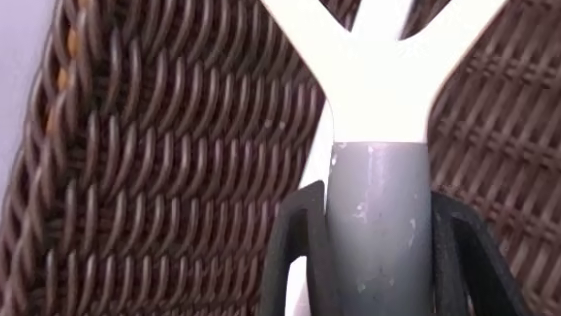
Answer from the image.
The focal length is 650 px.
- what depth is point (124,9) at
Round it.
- ~16cm.
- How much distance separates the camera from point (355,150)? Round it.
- ~11cm.
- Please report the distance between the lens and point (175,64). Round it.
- ~17cm.
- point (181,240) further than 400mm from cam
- No.
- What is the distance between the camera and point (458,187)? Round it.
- ~20cm.
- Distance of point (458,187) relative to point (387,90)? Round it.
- ~9cm.
